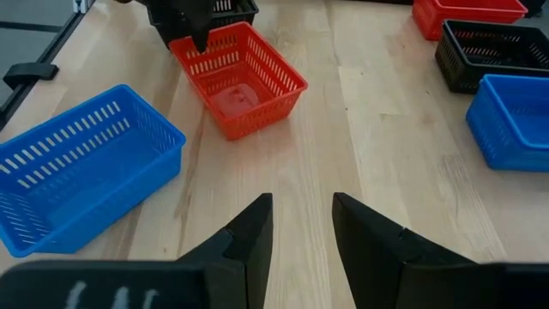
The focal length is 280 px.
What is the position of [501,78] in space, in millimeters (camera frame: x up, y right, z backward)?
(96, 280, -343)

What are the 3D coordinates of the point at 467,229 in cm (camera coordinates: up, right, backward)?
(-7.8, 20.1, -29.0)

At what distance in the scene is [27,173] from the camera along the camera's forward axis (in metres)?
0.268

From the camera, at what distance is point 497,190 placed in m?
0.321

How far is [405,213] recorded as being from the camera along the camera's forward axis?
296 mm

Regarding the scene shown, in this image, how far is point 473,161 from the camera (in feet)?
1.125

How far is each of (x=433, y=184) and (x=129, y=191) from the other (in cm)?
32.1

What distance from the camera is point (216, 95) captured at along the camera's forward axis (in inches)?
14.59

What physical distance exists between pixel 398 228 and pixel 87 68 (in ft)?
1.501

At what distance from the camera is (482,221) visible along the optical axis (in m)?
0.297

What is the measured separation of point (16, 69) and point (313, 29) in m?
0.439

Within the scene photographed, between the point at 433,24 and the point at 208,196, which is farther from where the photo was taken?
the point at 433,24

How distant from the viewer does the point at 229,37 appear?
0.366m

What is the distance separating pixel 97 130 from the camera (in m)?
0.298

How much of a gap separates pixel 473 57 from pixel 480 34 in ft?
0.118

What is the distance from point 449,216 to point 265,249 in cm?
29.0

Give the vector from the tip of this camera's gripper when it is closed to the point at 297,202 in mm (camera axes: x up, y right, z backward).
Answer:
(-30, 11, -186)

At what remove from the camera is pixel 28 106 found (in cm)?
34.4

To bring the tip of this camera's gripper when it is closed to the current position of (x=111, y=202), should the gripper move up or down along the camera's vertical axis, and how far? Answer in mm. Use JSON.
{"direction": "down", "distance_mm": 21}

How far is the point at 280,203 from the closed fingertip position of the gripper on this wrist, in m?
0.186

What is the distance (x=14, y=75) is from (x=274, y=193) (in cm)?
37.9

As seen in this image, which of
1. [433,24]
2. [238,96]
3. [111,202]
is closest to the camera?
[111,202]

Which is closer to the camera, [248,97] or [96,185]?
[96,185]

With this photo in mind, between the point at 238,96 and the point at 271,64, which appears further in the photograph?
the point at 238,96

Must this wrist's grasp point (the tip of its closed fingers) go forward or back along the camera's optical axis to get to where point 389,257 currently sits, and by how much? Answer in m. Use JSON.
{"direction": "back", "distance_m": 0.046}

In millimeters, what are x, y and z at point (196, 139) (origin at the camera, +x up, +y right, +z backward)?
(20, -97, -331)

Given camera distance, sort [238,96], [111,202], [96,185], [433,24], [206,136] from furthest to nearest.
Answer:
[433,24], [238,96], [206,136], [96,185], [111,202]
